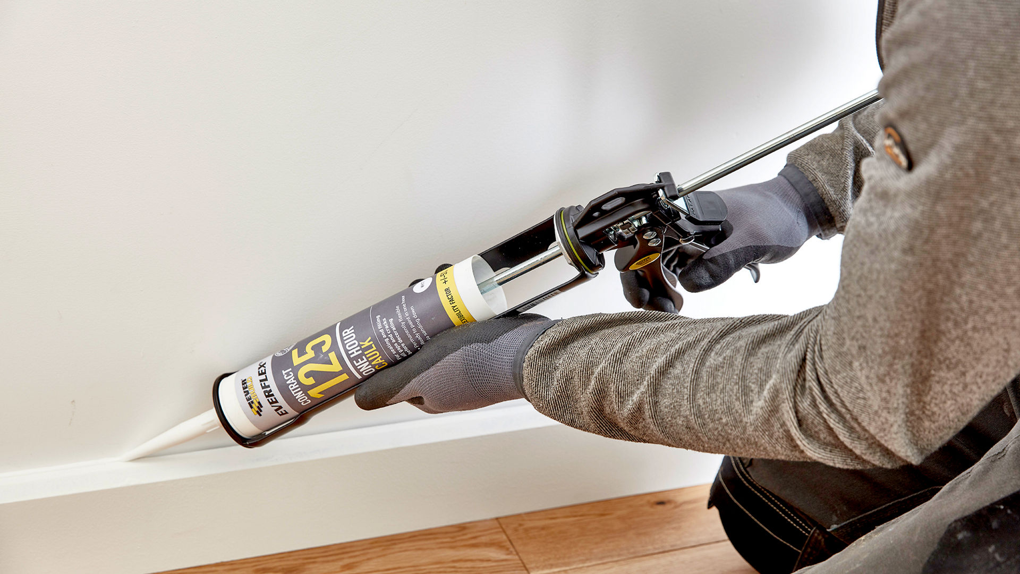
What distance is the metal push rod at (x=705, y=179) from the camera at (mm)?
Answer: 513 mm
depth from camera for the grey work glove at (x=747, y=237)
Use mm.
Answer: 579 mm
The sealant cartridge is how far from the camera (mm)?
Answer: 518 mm
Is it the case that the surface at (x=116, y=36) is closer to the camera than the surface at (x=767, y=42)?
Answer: Yes
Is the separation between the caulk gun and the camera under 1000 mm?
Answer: Yes
